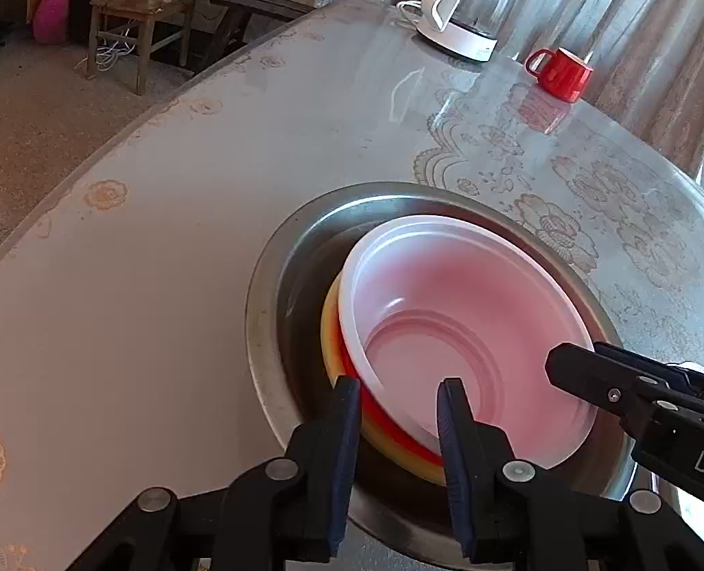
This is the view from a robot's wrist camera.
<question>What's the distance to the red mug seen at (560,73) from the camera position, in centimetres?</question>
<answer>Roughly 63 centimetres.</answer>
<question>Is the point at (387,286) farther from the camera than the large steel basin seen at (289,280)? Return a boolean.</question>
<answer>True</answer>
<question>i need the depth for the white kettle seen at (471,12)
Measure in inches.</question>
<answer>Roughly 21 inches.</answer>
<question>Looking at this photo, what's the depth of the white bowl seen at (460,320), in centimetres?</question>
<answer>Roughly 20 centimetres.</answer>
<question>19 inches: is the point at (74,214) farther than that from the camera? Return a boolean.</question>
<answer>False</answer>
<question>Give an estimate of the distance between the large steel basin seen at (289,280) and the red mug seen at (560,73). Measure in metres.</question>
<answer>Roughly 0.74 metres.</answer>
